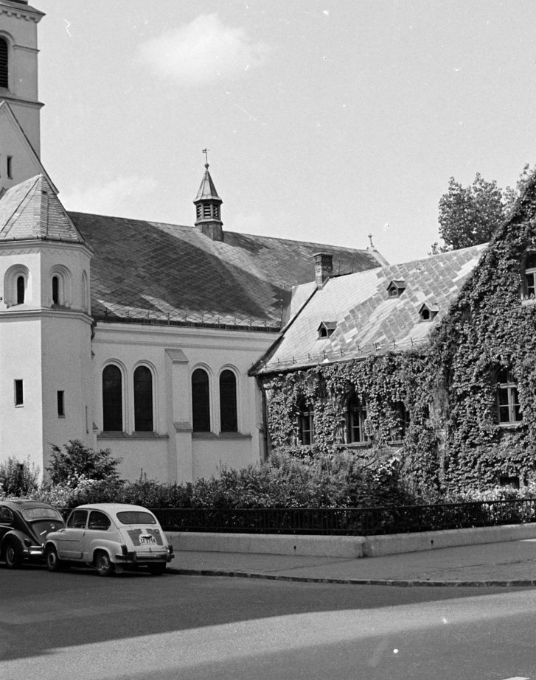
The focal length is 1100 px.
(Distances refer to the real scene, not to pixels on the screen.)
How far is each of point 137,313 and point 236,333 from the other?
5759mm

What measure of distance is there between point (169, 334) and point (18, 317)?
8.80 m

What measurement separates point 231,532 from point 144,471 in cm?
2174

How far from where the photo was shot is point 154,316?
5218 cm

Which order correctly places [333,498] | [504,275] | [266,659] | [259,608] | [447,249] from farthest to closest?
[447,249] → [504,275] → [333,498] → [259,608] → [266,659]

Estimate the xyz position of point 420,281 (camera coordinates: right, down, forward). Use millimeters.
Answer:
(6204, -2382, 45027)

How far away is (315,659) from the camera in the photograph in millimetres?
11022

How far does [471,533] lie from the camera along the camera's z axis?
2622 centimetres

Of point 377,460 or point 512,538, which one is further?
point 377,460

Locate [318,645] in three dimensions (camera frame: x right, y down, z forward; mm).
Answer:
(542, 3284, 12017)

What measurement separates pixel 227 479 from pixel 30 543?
720 cm

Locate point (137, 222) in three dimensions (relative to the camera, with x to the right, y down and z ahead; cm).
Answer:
(-712, -644, 5952)

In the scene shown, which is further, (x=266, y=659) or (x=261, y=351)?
(x=261, y=351)

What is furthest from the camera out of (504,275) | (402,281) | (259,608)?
(402,281)

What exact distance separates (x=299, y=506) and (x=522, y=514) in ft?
18.5

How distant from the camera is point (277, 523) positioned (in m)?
27.2

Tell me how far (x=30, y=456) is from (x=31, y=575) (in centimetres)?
2185

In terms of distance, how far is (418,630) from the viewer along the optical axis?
42.0ft

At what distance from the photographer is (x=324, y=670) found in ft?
33.8

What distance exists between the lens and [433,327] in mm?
38950

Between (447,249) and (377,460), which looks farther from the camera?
(447,249)

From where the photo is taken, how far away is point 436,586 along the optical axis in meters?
18.5

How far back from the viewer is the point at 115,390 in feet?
166
